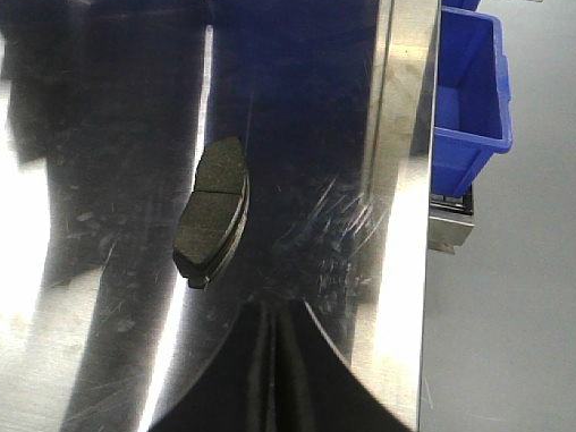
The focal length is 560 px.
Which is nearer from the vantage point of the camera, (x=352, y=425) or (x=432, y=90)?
(x=352, y=425)

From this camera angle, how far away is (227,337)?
98 mm

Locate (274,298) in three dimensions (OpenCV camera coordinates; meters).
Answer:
(-0.008, 0.048, 0.323)

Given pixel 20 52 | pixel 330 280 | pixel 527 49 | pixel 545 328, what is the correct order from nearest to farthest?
pixel 330 280 < pixel 20 52 < pixel 545 328 < pixel 527 49

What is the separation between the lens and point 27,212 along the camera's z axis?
0.361 meters

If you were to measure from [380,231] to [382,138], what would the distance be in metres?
0.076

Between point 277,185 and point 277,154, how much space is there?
2.6cm

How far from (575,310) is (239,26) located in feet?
3.254

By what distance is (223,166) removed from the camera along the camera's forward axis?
1.186 ft

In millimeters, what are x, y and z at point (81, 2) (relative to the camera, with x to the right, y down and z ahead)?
(-185, -191, 495)

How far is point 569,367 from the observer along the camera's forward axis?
109.9cm

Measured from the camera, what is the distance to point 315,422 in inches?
2.91

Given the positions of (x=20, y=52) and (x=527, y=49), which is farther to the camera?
(x=527, y=49)

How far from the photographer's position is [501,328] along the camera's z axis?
3.783ft

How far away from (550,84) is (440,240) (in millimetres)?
619

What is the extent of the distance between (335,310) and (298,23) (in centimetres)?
25.9

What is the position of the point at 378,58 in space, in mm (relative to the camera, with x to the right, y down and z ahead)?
(70, -122, 434)

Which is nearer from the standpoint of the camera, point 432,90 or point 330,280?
point 330,280

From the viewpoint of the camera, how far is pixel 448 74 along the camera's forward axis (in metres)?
1.316

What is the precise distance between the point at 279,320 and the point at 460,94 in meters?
1.288

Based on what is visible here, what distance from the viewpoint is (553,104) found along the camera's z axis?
145.4 cm

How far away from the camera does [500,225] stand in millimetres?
1280

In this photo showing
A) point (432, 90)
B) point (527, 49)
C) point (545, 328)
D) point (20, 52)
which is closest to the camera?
point (432, 90)
